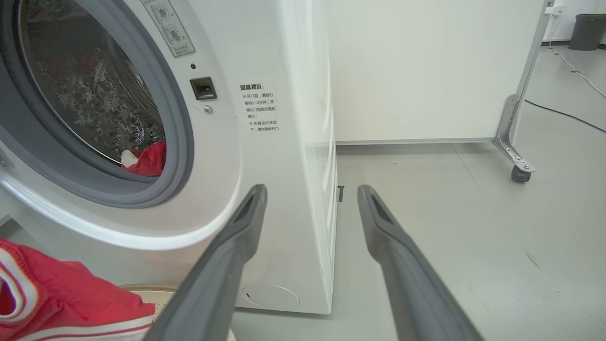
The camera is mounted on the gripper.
the spot at (180, 140) depth from viewpoint = 10.4 inches
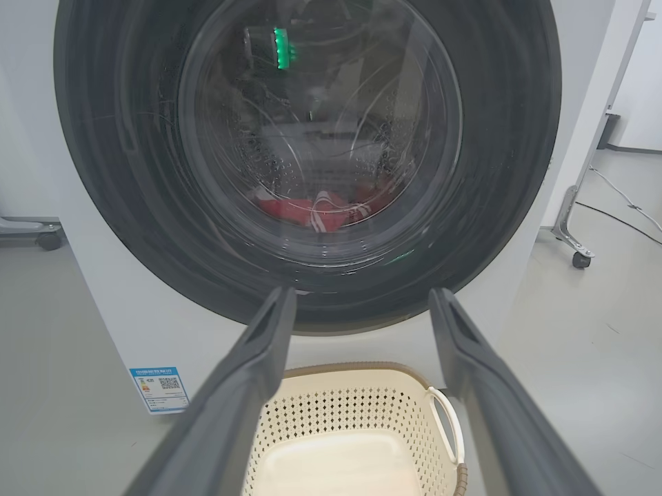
the spot at (356, 242) depth from viewpoint = 17.0 inches
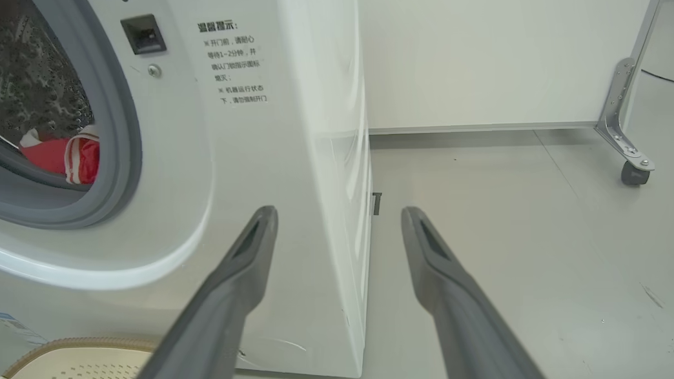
the clothes at pixel (52, 154) depth from viewpoint = 13.5 inches
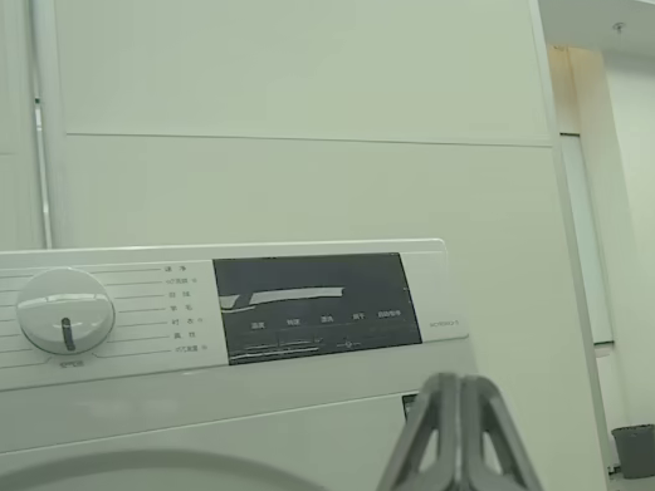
the spot at (224, 280) depth from viewpoint = 17.7 inches
